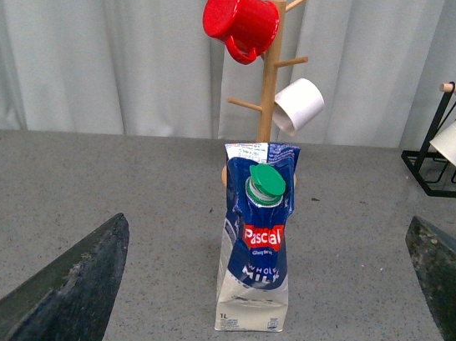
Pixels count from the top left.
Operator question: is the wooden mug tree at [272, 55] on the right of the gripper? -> Yes.
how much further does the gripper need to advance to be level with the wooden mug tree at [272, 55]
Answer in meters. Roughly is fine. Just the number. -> 0.39
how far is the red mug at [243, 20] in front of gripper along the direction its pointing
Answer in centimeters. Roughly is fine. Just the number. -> 33
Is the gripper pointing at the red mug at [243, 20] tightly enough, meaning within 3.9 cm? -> Yes.
